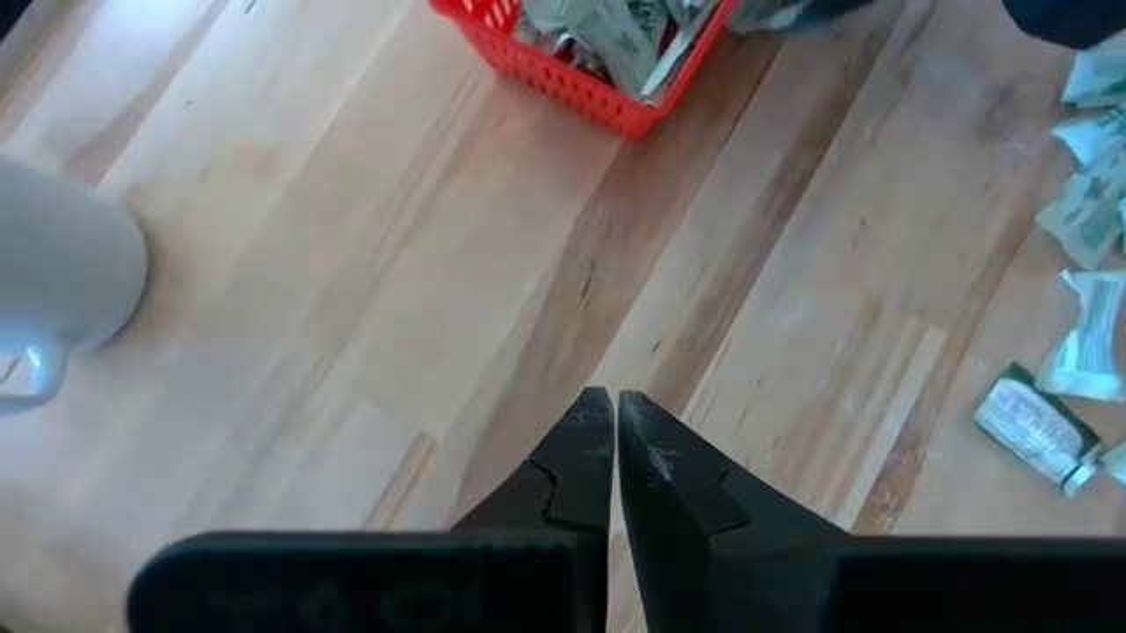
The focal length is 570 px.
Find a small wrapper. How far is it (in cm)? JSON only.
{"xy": [1023, 415], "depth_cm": 24.7}
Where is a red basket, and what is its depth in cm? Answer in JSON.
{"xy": [572, 80], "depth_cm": 24.0}
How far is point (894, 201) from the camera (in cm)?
27.0
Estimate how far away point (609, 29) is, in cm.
26.3
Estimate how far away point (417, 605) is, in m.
0.04
